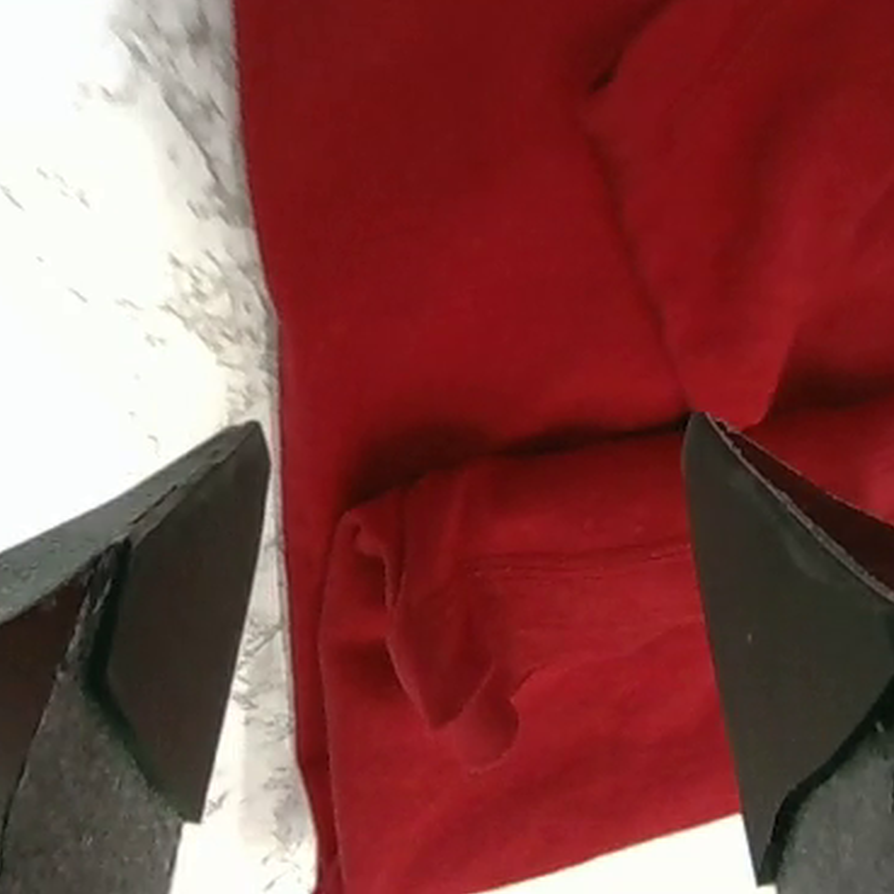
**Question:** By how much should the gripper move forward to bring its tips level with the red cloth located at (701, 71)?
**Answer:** ~8 centimetres

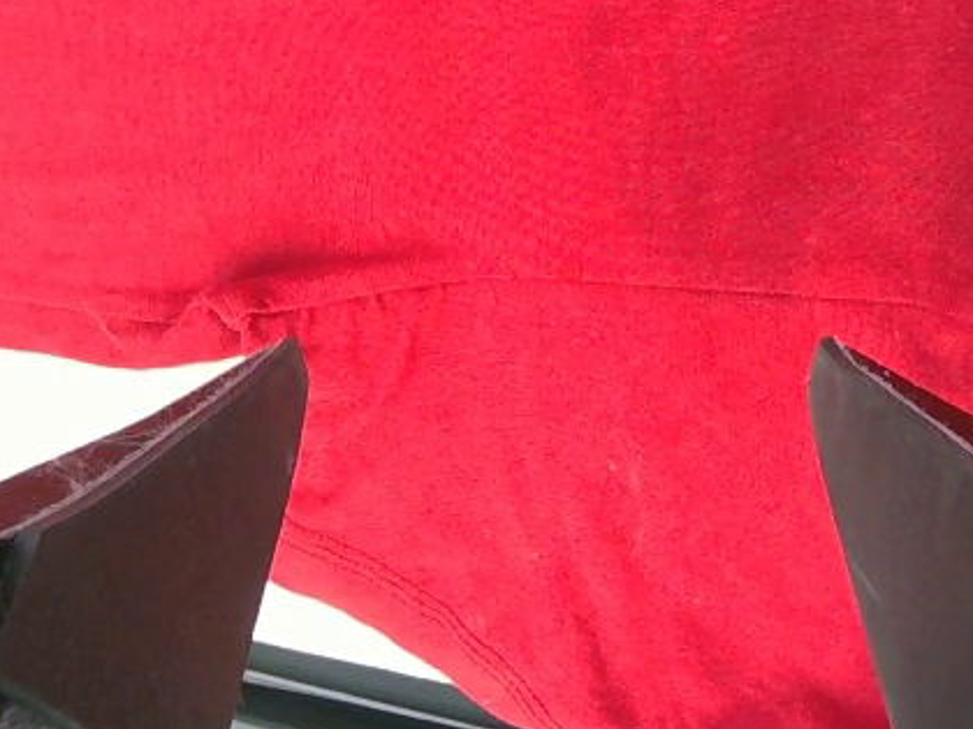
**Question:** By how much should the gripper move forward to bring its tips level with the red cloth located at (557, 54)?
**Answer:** ~9 centimetres

